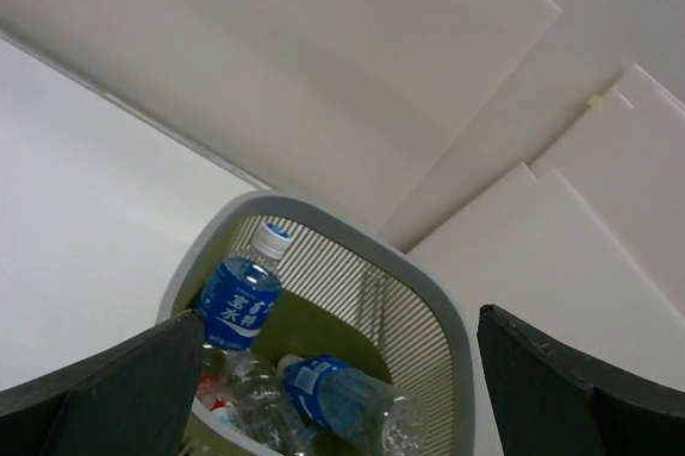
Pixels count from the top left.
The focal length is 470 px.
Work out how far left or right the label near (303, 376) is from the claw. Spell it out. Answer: forty-seven millimetres to the left
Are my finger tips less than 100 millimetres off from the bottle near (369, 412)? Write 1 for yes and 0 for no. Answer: 0
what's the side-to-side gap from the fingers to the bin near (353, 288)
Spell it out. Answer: two millimetres to the right
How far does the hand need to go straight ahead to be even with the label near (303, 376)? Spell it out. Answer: one hundred twenty-five millimetres
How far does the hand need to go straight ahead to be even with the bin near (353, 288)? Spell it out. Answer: one hundred ninety-nine millimetres
